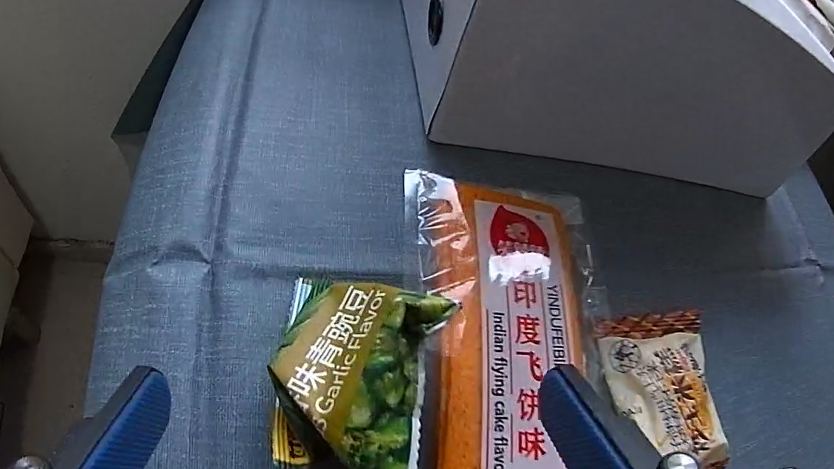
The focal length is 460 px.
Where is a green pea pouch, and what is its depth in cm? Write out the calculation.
Location: (348, 368)
Edges: (269, 370), (421, 405)
Span in pixels = sqrt((421 - 269)**2 + (405 - 370)**2) = 156 px
Real span ~ 4.3 cm
Depth = focal length * real span / span in pixels = 460 * 4.3 / 156 = 12.7 cm
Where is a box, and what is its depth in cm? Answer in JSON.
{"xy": [570, 27], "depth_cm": 14.8}
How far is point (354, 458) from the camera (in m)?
0.107
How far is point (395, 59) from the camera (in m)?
0.239
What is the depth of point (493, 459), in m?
0.126
